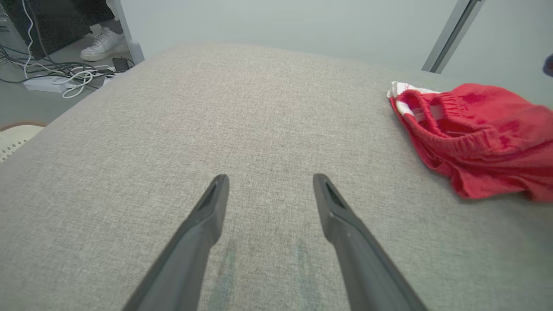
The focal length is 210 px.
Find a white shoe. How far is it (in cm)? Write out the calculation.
Location: (110, 42)
Edge pixels: (99, 34), (106, 57)
Size in the image = sqrt((106 - 99)**2 + (57 - 34)**2) = 24 px
Physical size ~ 13.2 cm
Distance from the camera = focal length * physical size / size in the image = 210 * 13.2 / 24 = 115.5 cm
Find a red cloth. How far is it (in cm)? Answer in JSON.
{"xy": [482, 141], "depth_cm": 14.1}
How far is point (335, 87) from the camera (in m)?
0.28
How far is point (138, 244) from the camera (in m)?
0.14
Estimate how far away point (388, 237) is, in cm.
14.7
